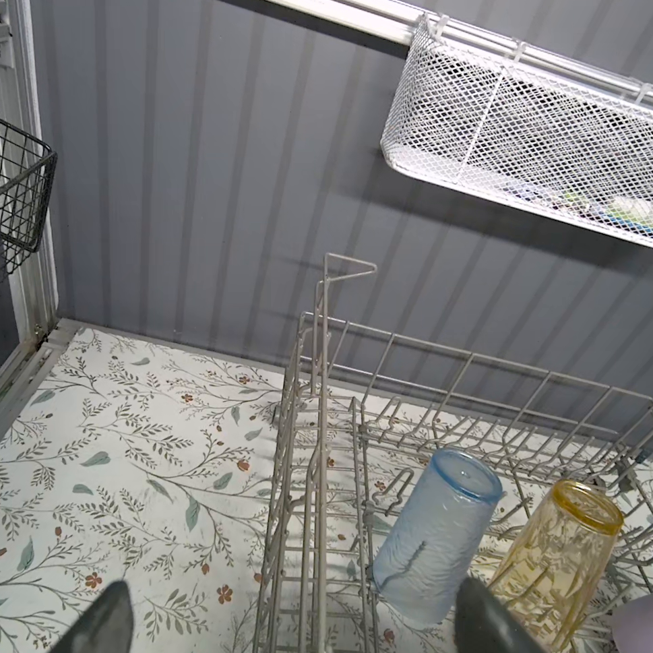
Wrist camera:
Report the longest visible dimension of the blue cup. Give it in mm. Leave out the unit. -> 156
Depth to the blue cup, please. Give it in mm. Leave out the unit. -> 411
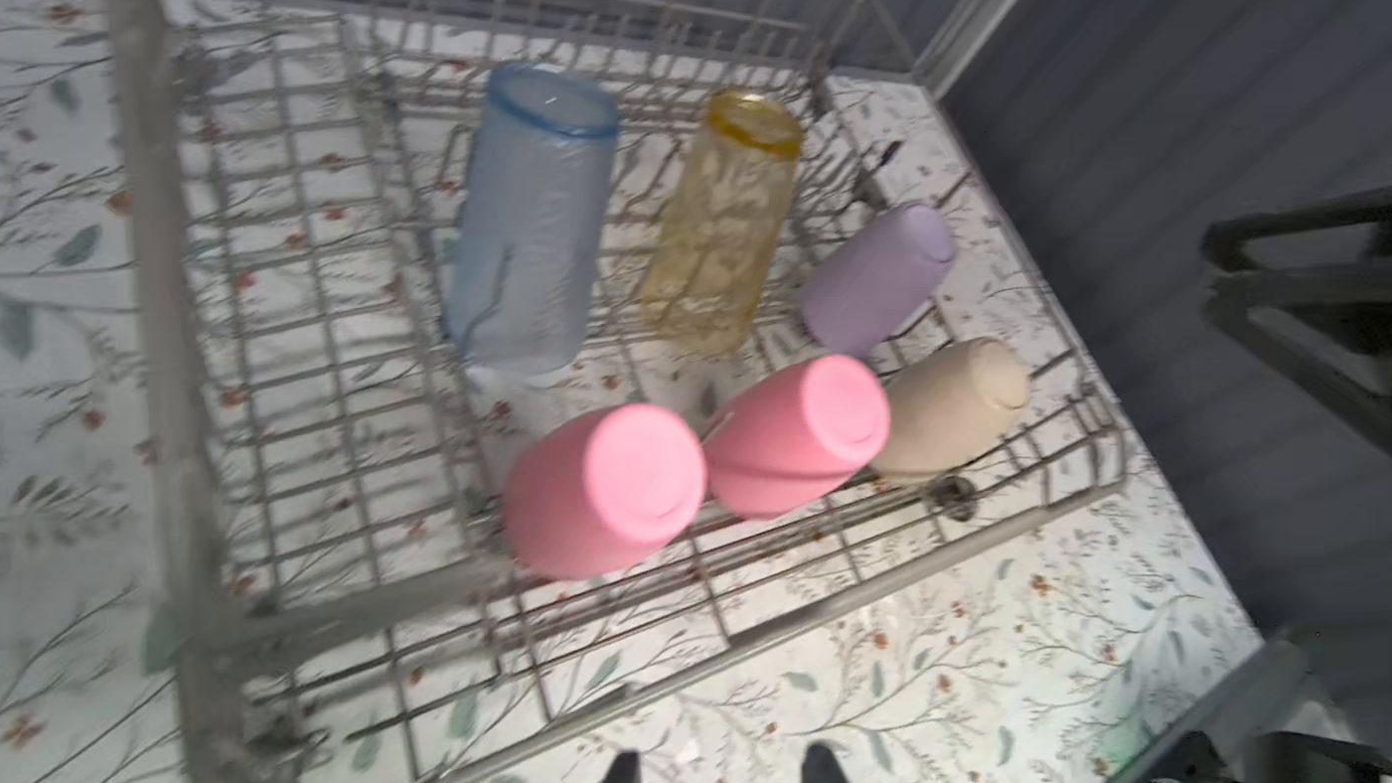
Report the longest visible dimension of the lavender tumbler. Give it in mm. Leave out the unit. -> 124
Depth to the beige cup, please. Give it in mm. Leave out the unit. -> 426
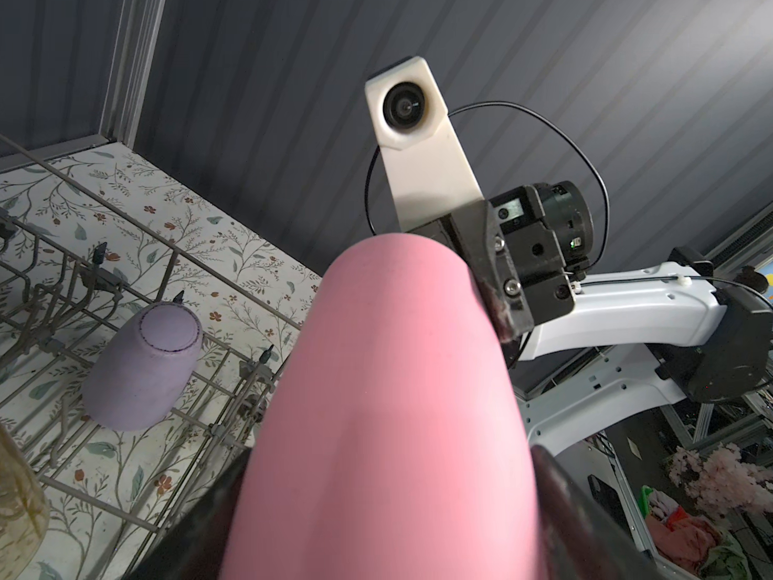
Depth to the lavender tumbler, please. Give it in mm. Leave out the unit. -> 284
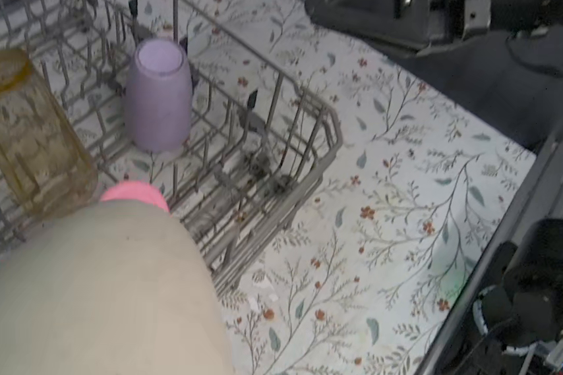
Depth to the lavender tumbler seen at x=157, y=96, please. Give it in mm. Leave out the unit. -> 449
